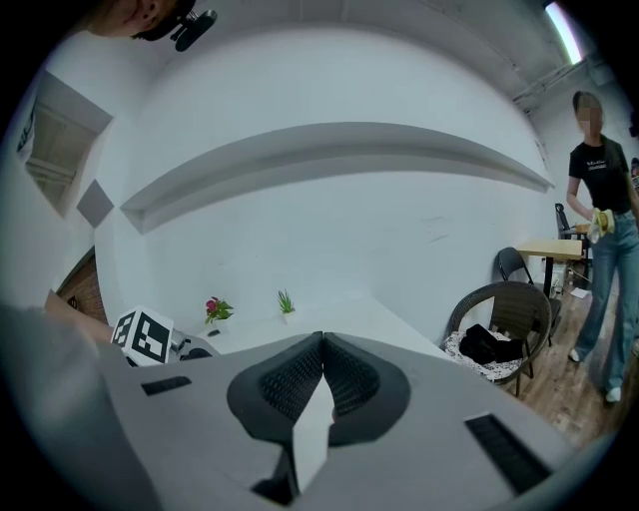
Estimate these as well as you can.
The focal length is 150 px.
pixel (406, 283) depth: 695 mm
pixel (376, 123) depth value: 496 mm
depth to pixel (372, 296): 682 mm
